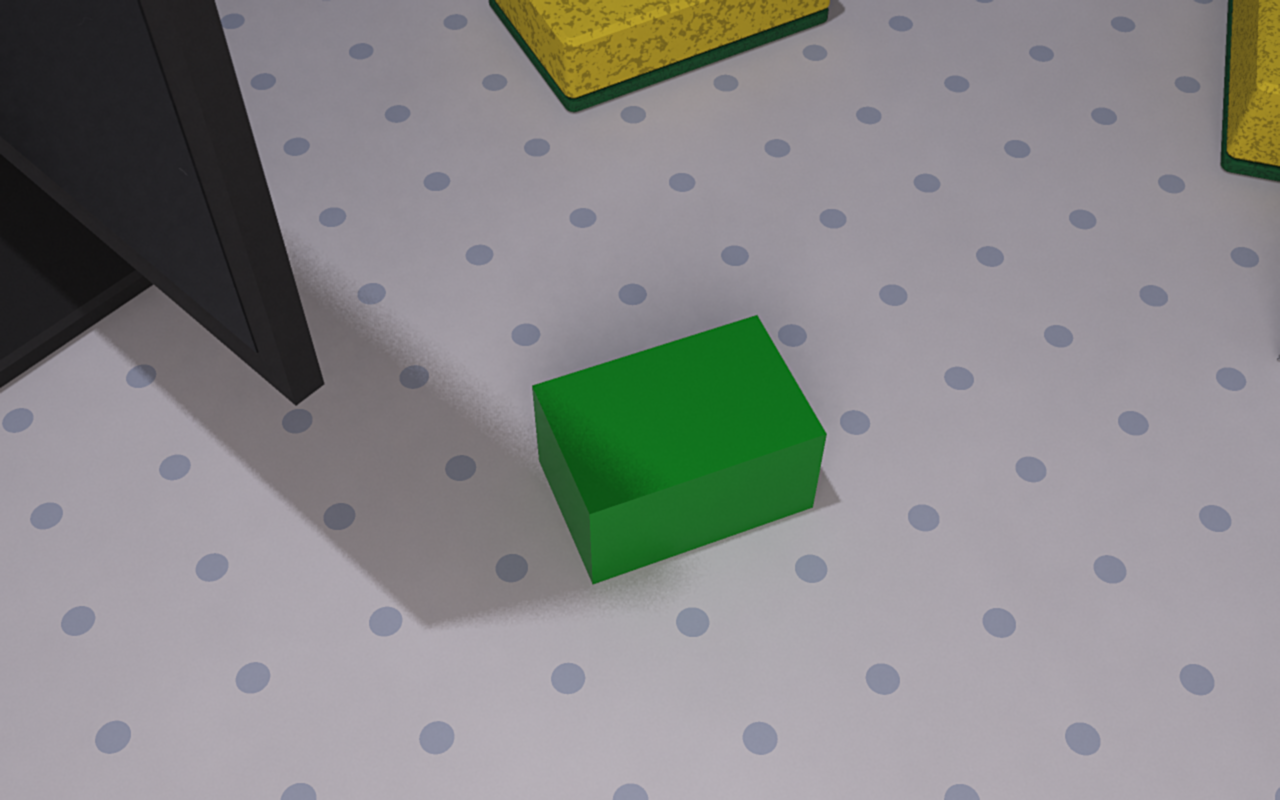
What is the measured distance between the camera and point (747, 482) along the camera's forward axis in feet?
1.294

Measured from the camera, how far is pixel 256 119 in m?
0.517

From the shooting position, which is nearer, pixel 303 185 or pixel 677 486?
pixel 677 486

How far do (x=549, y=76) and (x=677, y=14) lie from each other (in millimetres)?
52

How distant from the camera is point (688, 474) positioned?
0.383m

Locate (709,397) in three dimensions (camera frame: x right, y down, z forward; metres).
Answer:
(0.019, -0.001, 0.398)

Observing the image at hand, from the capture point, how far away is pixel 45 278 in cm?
45.9

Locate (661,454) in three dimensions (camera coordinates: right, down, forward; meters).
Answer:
(0.006, 0.015, 0.386)

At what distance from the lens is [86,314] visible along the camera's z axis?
1.486ft

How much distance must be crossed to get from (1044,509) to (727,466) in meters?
0.103

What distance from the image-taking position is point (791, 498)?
0.411 metres

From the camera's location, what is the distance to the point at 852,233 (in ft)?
1.593

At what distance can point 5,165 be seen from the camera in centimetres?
48.9

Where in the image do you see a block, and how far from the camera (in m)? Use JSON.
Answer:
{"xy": [677, 447], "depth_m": 0.388}

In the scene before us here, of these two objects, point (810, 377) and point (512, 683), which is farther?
point (810, 377)

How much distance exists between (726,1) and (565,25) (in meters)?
0.060

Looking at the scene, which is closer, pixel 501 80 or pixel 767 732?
pixel 767 732

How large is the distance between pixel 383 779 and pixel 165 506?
110mm
